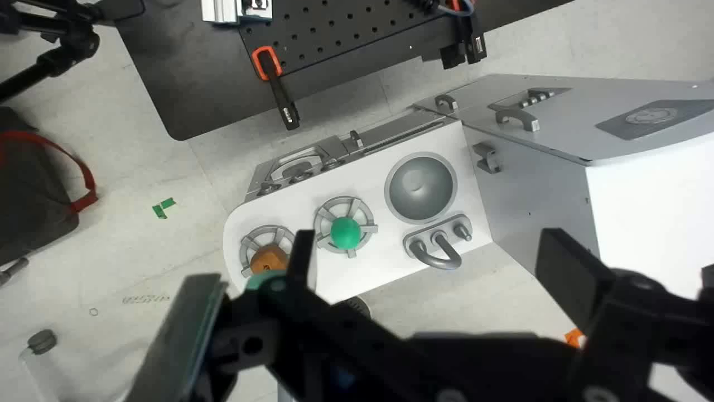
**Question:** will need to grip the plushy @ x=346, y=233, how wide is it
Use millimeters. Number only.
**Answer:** 67

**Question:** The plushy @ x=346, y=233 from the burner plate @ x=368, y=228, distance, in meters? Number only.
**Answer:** 0.061

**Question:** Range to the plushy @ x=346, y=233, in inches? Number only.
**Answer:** 33.7

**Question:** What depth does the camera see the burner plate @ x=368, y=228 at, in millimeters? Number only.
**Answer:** 895

